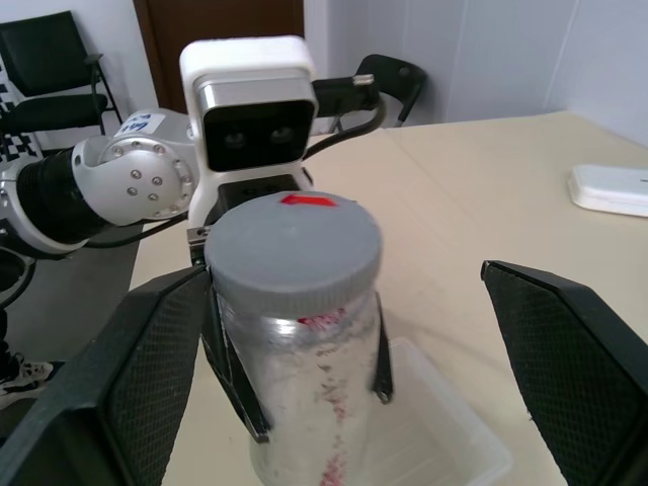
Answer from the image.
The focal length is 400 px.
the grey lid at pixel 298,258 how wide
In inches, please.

I'd estimate 2 in.

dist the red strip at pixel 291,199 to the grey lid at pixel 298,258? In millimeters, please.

That's roughly 33 mm.

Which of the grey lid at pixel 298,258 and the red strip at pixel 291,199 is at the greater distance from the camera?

The farther one is the red strip.

